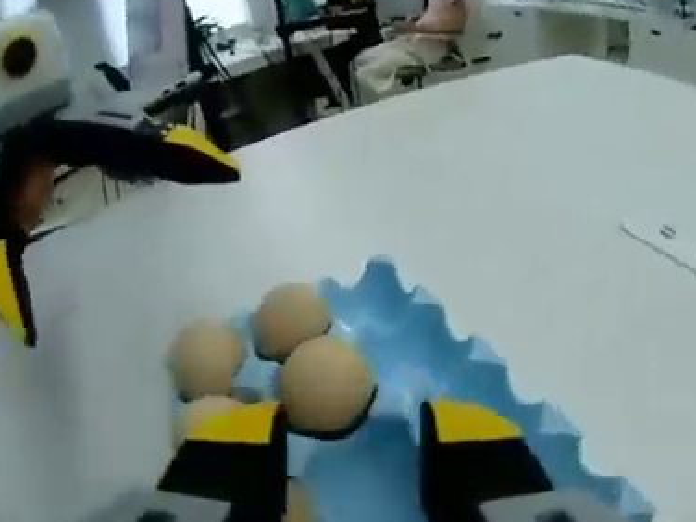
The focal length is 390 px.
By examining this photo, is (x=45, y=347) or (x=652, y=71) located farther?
(x=652, y=71)

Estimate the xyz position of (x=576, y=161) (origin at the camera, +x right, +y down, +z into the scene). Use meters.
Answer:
(0.235, -0.097, 0.340)

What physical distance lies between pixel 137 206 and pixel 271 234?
24.4 cm

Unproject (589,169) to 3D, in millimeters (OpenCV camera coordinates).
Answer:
(240, -85, 324)

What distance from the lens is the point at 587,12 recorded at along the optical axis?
6.818 ft

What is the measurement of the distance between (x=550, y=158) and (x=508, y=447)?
1.183 ft

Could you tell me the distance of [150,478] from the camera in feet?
0.551

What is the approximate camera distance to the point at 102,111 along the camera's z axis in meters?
0.193

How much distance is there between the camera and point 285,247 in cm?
31.8

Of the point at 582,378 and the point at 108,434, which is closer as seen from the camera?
the point at 582,378

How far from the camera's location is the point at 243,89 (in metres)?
1.831

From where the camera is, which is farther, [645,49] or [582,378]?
[645,49]

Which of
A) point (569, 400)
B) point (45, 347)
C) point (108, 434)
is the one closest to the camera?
point (569, 400)

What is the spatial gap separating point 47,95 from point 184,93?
15.13 inches

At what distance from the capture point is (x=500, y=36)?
2.642 metres

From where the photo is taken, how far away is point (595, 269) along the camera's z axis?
0.745ft

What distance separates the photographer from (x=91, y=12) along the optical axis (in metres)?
2.635

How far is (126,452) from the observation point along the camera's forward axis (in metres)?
0.181

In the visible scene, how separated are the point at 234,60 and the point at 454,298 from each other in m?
1.913

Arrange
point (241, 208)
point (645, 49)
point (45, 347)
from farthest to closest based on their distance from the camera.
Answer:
point (645, 49) > point (241, 208) > point (45, 347)

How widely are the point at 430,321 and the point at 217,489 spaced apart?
0.471ft

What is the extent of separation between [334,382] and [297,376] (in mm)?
18

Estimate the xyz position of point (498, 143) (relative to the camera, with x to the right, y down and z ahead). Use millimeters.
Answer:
(171, -130, 400)
